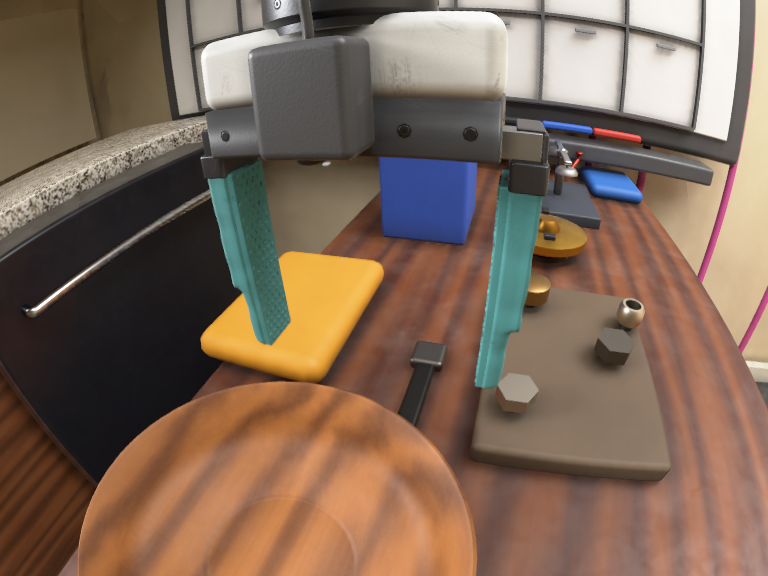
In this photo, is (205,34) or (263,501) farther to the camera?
(205,34)

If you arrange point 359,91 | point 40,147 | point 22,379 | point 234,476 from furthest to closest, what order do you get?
point 40,147, point 22,379, point 234,476, point 359,91

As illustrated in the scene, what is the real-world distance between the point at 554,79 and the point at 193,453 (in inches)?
42.03

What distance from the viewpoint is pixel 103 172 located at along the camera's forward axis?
75.1 cm

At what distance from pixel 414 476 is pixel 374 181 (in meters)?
1.204

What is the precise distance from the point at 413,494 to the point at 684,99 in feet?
3.677

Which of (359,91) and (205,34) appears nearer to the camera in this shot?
(359,91)

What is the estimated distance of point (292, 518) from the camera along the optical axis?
0.255 meters

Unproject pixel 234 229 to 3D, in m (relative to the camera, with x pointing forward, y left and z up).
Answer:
(0.173, 0.070, 0.027)

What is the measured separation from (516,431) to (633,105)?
0.958 m

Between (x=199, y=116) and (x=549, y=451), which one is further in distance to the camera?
(x=199, y=116)

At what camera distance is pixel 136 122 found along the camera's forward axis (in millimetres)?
1506

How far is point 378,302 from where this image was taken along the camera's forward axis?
1.648ft

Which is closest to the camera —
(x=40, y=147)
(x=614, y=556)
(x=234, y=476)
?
(x=614, y=556)

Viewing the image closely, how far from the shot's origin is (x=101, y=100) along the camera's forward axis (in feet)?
4.901

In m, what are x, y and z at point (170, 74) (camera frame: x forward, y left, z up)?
(1.165, 0.795, 0.795)

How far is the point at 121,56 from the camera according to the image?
1328mm

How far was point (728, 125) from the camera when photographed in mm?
719

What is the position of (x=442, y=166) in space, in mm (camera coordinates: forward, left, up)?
(562, -87, 181)

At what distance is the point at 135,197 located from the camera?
28.72 inches

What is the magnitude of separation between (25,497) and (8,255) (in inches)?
22.83

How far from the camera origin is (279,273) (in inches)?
8.22

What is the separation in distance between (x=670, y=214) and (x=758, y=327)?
2.373ft
